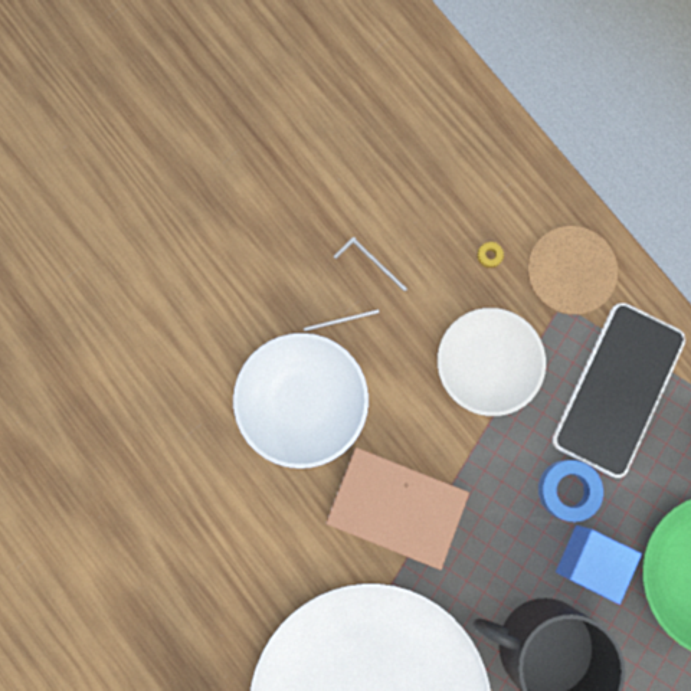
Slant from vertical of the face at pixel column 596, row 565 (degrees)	90
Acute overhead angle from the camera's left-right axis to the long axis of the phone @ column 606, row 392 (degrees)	63
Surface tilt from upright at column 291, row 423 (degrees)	90
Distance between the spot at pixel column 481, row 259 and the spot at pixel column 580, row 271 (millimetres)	100
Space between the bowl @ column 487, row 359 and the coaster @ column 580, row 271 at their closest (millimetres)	34
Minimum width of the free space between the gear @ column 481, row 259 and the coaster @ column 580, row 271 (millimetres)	26
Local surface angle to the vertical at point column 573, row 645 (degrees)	90
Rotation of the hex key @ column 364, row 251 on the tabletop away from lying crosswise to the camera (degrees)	44
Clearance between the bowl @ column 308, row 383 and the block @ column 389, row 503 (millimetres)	6
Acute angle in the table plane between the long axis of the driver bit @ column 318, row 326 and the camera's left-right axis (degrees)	14
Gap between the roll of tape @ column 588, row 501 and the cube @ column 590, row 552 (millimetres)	5
